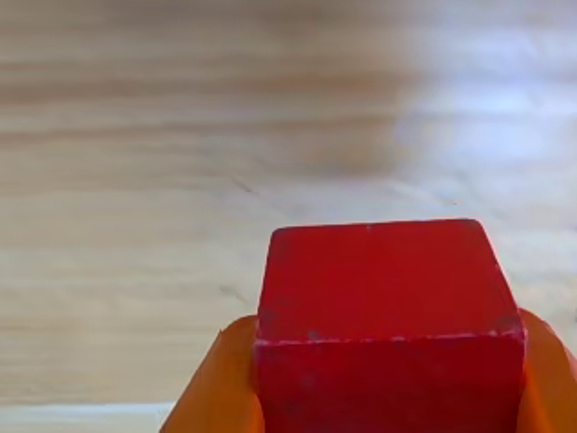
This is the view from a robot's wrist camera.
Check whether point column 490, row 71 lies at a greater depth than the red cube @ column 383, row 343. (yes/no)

Yes.

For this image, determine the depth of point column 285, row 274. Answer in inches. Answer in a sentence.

The distance between the lens and point column 285, row 274 is 4.8 in.

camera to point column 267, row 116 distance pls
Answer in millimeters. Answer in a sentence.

The distance from the camera to point column 267, row 116 is 203 mm.

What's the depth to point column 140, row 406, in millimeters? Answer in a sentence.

Point column 140, row 406 has a depth from the camera of 245 mm.

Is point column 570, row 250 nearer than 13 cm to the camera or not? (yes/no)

No.

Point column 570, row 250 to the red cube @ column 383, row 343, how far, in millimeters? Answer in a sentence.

The distance separating point column 570, row 250 and the red cube @ column 383, row 343 is roughly 131 mm.

